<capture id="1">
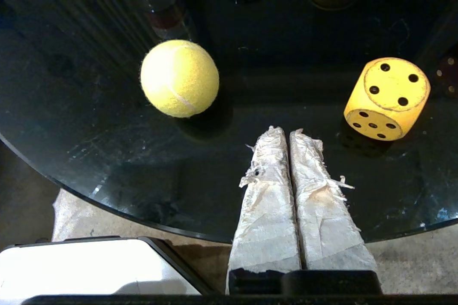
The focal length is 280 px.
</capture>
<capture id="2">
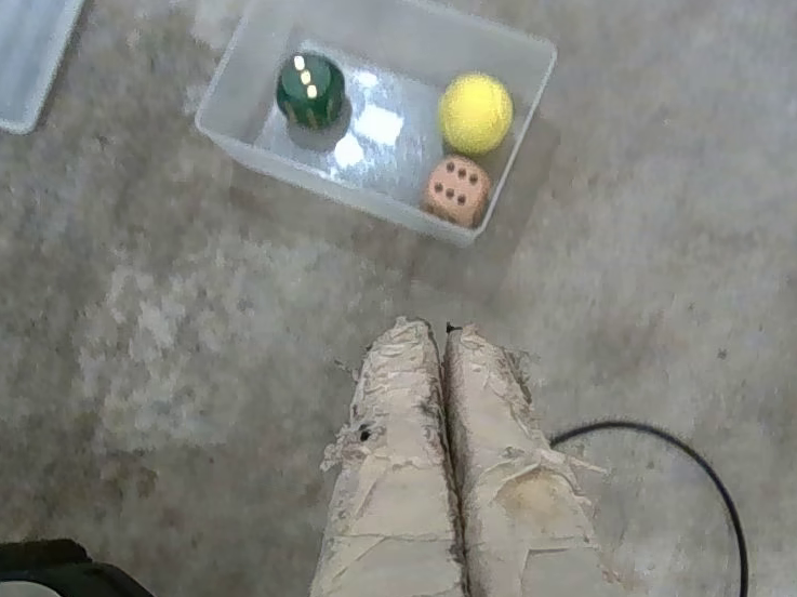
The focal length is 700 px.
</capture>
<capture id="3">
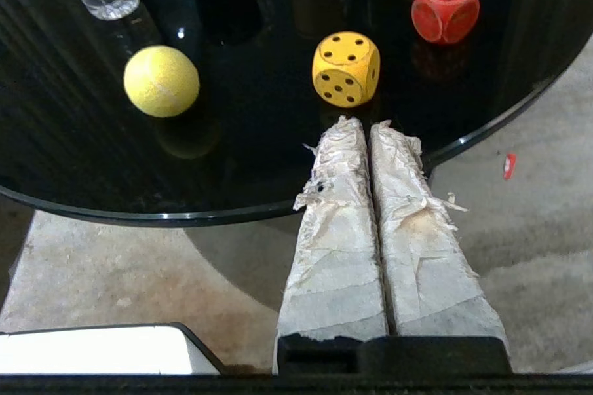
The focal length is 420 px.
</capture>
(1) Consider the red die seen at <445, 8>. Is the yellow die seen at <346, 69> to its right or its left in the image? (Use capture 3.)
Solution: left
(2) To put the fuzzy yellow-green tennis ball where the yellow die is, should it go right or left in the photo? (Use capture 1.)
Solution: right
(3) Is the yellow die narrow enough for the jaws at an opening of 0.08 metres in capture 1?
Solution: yes
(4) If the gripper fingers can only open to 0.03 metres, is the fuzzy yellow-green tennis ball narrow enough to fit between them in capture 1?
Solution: no
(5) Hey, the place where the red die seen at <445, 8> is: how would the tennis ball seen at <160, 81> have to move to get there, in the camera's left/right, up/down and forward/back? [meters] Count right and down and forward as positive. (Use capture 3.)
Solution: [+0.252, -0.073, +0.029]
